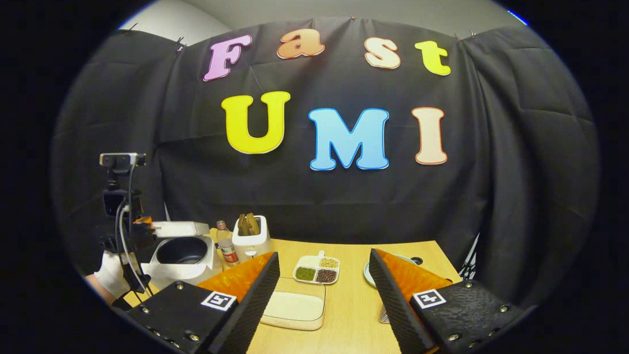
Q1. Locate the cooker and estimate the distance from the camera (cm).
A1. <181, 253>, 50.2 cm

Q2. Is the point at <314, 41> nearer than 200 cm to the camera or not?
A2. Yes.

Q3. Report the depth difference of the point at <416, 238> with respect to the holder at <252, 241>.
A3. 27.5 cm.

